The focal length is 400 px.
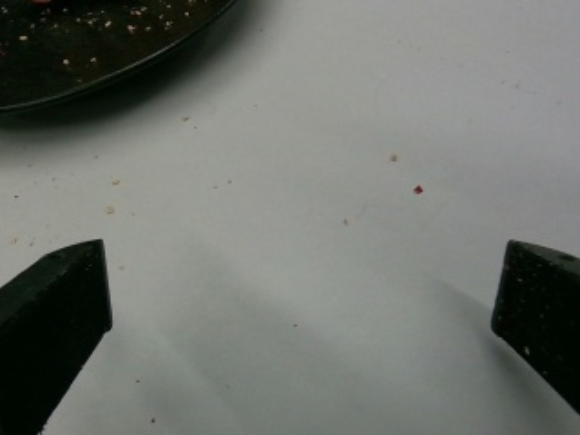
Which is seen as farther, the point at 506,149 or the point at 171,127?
the point at 171,127

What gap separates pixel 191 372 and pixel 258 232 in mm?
47

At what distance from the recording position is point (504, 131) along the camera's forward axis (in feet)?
0.47

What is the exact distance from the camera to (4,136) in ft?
0.55

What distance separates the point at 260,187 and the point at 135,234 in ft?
0.15

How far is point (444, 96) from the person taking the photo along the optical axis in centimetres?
15.4

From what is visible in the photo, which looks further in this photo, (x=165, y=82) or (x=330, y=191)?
(x=165, y=82)

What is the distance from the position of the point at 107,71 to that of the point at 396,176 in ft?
0.39

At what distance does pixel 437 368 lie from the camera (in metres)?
0.10

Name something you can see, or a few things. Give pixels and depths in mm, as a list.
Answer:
- plate (17, 55): 184 mm

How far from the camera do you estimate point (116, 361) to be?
0.358ft

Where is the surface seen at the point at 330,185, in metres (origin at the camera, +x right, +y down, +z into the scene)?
(0.014, -0.011, 0.136)

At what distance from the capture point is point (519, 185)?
0.13m

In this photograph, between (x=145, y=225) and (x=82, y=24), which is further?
(x=82, y=24)

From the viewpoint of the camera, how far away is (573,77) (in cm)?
15.3

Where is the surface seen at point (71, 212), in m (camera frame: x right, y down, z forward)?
(-0.081, -0.002, 0.140)

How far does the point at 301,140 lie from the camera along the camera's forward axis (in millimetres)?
149

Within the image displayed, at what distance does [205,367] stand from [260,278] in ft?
0.10
